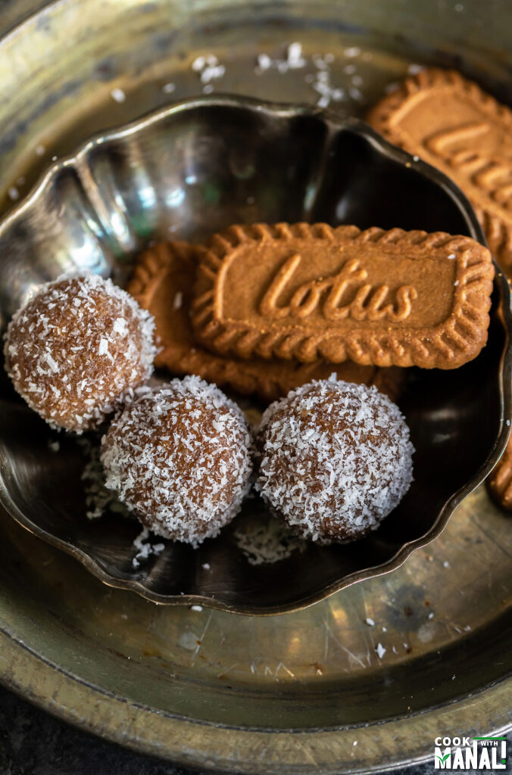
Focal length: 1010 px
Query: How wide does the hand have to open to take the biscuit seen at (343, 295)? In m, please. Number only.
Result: 0.029
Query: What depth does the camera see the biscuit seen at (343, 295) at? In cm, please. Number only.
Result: 22.3
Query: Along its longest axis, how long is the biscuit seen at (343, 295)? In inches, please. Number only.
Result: 2.6
